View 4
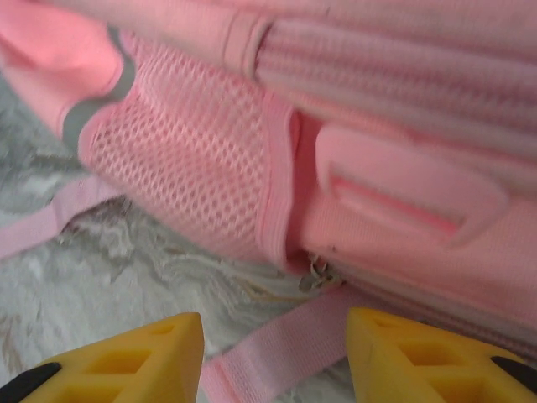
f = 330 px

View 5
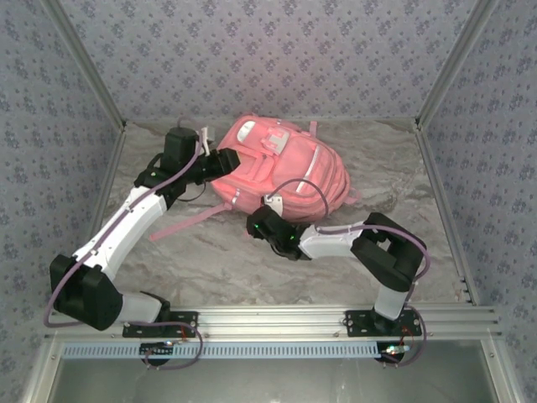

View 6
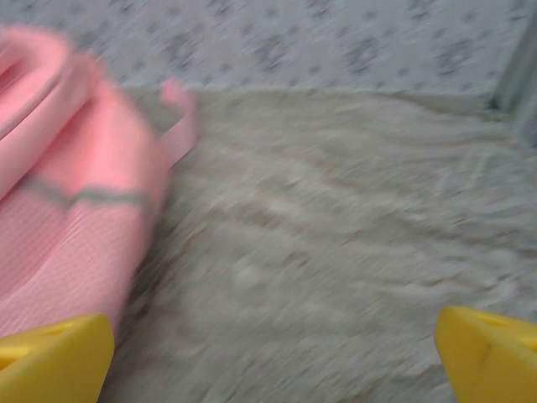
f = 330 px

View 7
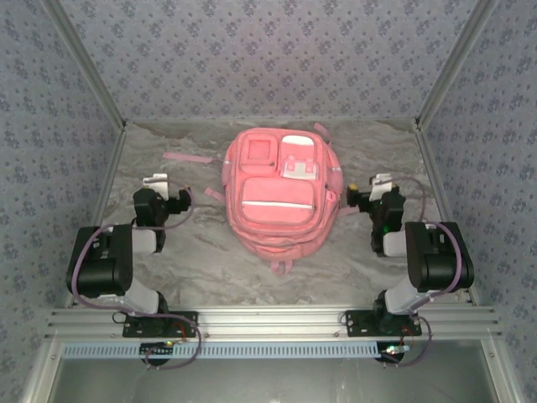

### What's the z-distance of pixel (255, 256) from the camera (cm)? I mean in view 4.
about 10.3 centimetres

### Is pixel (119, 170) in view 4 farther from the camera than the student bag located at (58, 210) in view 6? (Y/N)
N

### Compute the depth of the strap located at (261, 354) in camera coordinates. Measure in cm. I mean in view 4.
about 14.1 centimetres

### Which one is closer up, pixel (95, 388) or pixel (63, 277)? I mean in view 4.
pixel (95, 388)

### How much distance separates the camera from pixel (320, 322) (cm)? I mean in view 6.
about 18.7 centimetres

